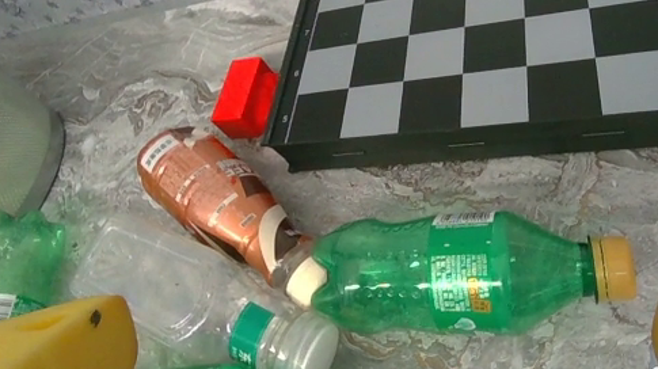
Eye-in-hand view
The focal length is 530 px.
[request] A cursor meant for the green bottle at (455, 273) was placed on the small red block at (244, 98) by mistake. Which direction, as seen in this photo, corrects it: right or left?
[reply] Right
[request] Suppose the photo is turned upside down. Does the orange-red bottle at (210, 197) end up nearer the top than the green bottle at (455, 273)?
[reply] No
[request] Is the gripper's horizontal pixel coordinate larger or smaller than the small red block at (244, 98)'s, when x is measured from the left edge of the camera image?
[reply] Larger
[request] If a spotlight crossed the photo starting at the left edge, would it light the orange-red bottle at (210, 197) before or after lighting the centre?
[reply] Before
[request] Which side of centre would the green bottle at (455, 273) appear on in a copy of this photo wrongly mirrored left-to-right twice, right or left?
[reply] Right
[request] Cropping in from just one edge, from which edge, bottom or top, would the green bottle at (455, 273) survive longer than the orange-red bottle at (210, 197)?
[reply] Top
